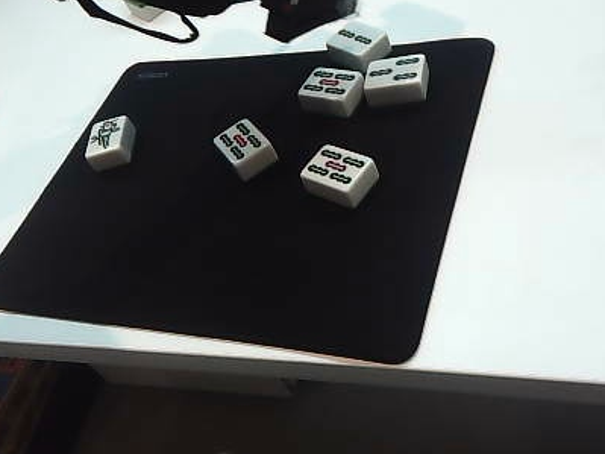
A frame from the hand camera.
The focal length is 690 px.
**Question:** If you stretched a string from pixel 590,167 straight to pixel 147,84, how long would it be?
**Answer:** Pixel 590,167 and pixel 147,84 sit about 0.416 m from each other.

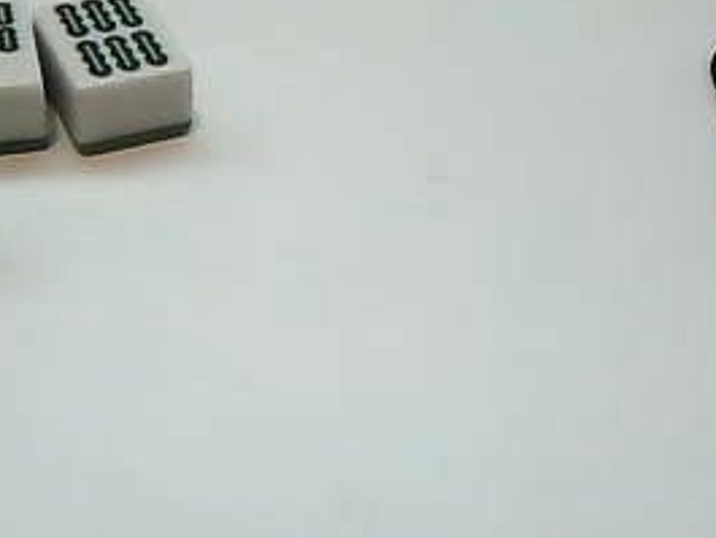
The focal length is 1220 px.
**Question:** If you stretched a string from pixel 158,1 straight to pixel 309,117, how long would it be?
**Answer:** Pixel 158,1 and pixel 309,117 sit about 0.074 m from each other.

